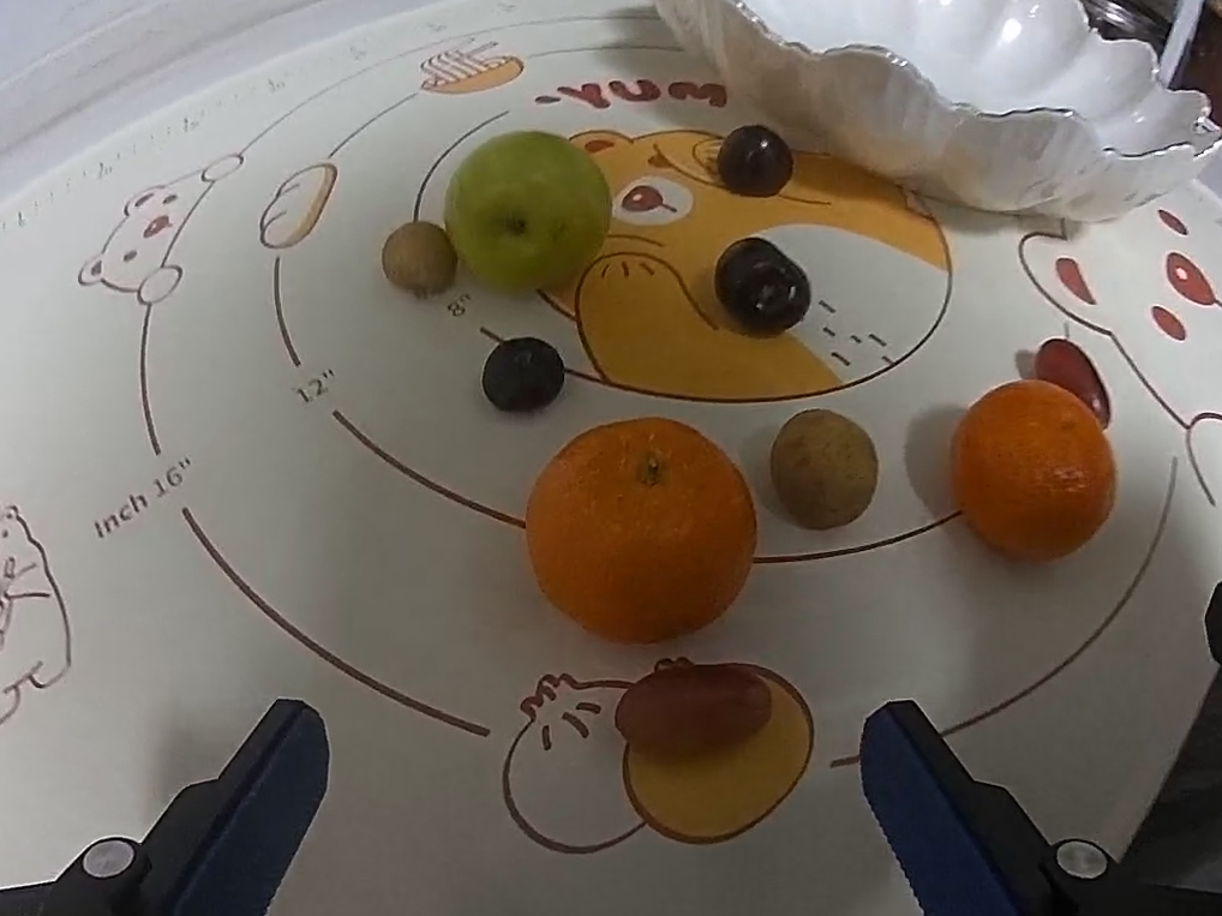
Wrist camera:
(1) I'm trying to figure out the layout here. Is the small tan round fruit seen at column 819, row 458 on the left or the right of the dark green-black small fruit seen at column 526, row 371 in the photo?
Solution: Right.
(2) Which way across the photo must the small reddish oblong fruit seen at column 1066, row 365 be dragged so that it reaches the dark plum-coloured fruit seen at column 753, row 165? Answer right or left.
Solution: Left.
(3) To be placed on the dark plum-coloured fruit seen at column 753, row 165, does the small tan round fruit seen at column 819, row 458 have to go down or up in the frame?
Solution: Up.
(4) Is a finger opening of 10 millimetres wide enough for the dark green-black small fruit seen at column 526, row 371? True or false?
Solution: False.
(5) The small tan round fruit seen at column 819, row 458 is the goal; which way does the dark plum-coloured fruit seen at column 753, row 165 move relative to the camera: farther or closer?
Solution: Closer.
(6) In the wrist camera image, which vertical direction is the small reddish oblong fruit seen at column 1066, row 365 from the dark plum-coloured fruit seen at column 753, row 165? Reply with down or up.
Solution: Down.
